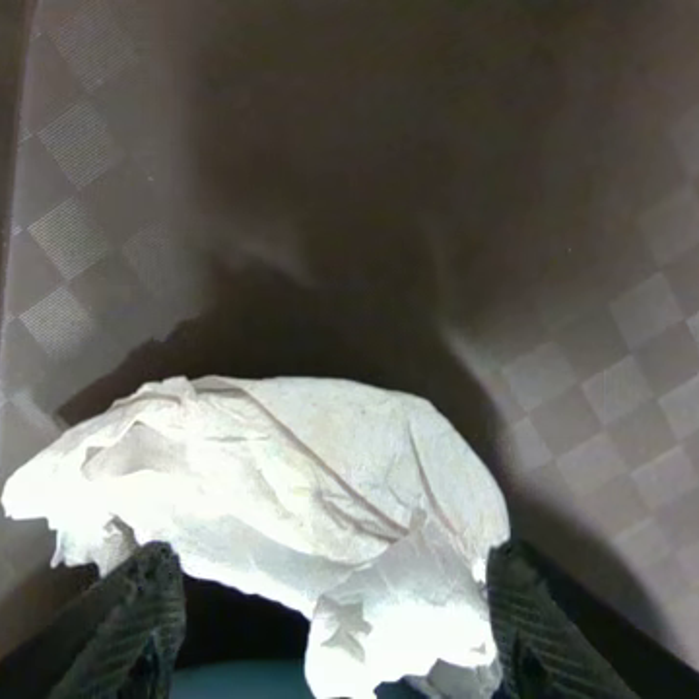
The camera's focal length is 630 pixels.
1. In 3D, how far are the fingertips from the brown serving tray located at (616, 214)? No need to be exact.
approximately 89 mm
2. In 3D, how far are the fingertips from the crumpled white napkin located at (284, 484)? No need to be exact.
approximately 15 mm
